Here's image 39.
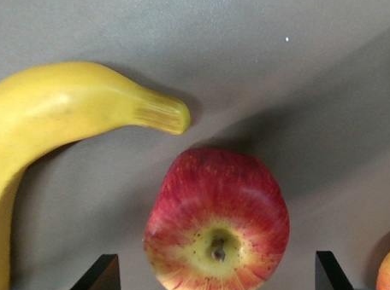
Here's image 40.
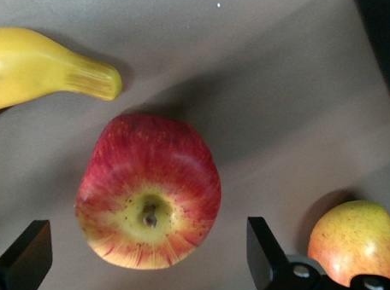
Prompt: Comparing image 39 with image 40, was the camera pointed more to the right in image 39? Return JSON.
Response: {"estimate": "no"}

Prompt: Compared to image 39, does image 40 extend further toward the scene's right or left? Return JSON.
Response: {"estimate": "right"}

